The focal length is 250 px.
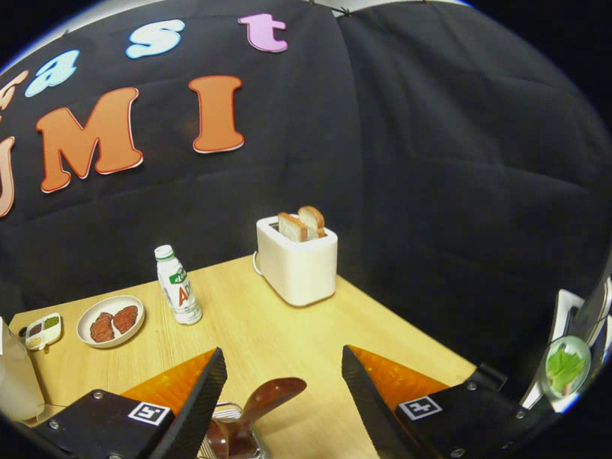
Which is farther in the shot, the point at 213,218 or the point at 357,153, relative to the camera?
the point at 357,153

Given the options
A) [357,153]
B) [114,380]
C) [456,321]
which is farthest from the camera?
[357,153]

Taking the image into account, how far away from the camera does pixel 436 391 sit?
69 millimetres

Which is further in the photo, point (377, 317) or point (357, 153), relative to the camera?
point (357, 153)

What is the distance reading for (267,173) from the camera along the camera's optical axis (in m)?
0.79

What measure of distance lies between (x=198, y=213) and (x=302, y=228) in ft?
1.41

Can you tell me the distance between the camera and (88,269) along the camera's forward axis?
53.0cm

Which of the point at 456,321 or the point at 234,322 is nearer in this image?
the point at 234,322

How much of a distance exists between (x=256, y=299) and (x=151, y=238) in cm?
42.0

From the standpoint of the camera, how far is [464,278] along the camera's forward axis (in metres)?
0.63

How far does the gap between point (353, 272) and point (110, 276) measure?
3.088 feet

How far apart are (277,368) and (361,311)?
20.6cm

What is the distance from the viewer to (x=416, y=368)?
28.2 centimetres

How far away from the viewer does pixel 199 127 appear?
616 mm

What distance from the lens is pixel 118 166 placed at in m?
0.51

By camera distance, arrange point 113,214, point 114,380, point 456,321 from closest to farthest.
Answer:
point 114,380 → point 113,214 → point 456,321

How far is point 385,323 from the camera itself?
39.5cm

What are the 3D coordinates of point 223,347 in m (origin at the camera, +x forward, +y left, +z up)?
(0.355, 0.140, -0.235)

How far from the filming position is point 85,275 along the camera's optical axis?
524 millimetres

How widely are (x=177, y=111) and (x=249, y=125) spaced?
23.7cm

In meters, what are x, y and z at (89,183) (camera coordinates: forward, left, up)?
(0.475, 0.621, 0.175)

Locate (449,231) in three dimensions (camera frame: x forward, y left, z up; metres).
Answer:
(0.664, -0.458, 0.001)

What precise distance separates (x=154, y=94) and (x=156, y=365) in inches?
30.76
